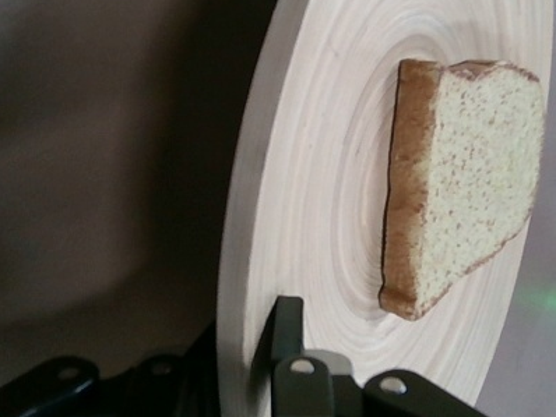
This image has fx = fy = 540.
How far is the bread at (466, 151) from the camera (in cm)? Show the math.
True size ~ 10.5 cm
Edge pixels: (456, 280), (473, 62)
Apparent size = sqrt((473 - 456)**2 + (280 - 62)**2) = 219 px
Distance = focal length * true size / apparent size = 540 * 10.5 / 219 = 25.9 cm
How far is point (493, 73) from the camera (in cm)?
25.9
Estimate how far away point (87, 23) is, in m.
0.143
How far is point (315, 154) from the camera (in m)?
0.180
